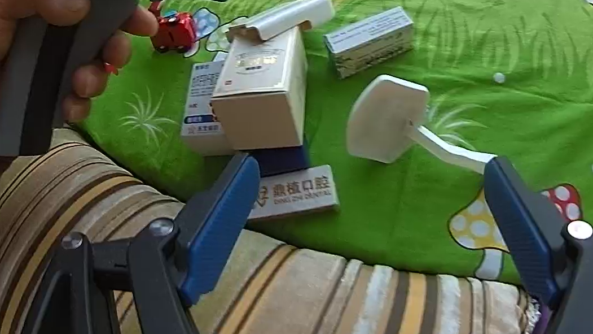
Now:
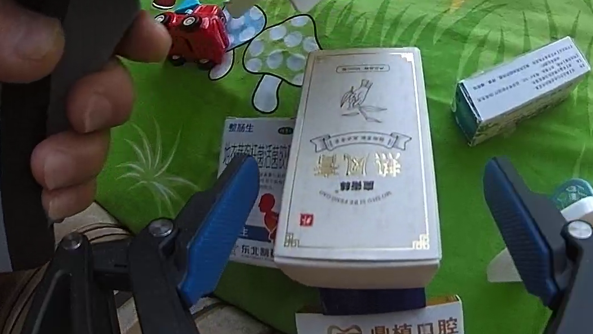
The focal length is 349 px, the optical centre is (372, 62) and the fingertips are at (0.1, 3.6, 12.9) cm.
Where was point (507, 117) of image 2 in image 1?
[354, 54]
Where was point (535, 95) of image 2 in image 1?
[370, 38]
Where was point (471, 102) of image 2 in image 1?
[330, 46]
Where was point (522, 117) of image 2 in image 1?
[372, 58]
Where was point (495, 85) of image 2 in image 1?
[345, 35]
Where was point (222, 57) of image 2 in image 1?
[192, 44]
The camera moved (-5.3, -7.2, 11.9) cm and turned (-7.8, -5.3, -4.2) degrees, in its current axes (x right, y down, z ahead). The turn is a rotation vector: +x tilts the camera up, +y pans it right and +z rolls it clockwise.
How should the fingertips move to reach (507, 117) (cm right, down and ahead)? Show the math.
Same point in image 1: (354, 54)
Lens distortion: too large to triangulate
Depth by eye: about 16.1 cm
Right of the camera: about 6.7 cm
Down from the camera: about 2.7 cm
From the fingertips = (right, down, depth) - fingertips = (6.7, 2.7, 16.1) - (0.1, 3.6, 12.9) = (6.6, -0.9, 3.2) cm
Would the fingertips close on that exact spot? no
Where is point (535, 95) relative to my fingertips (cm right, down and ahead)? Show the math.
Same point in image 1: (370, 38)
Lens distortion: too large to triangulate
Depth by eye: about 15.6 cm
Right of the camera: about 8.0 cm
Down from the camera: about 1.6 cm
From the fingertips = (right, down, depth) - fingertips = (8.0, 1.6, 15.6) - (0.1, 3.6, 12.9) = (7.9, -2.0, 2.7) cm
Would the fingertips close on that exact spot? no
